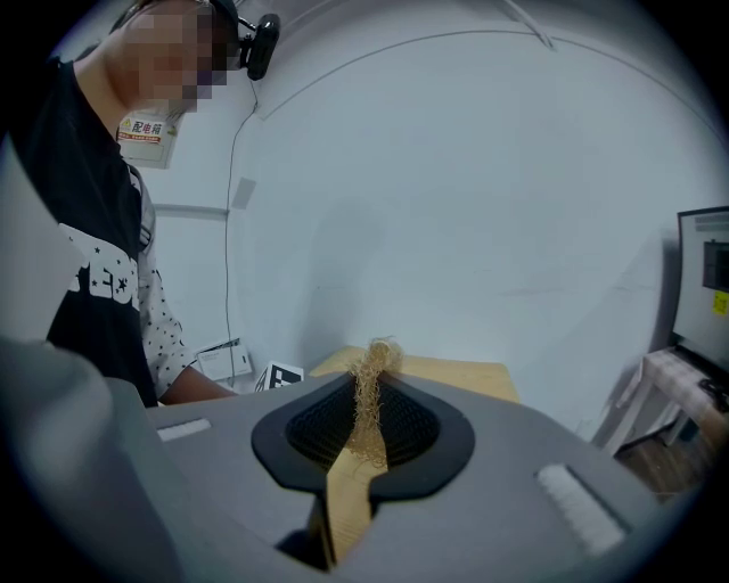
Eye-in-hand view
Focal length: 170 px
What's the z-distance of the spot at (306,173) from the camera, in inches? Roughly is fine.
Estimated at 26 in.
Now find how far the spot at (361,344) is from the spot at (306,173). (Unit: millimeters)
~775 mm
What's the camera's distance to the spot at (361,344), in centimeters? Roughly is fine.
The camera is 67 cm from the spot at (361,344).
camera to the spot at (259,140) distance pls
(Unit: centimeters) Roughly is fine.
Depth: 79 cm.
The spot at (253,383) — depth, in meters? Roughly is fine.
0.91 m, roughly.
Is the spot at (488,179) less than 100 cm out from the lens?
yes
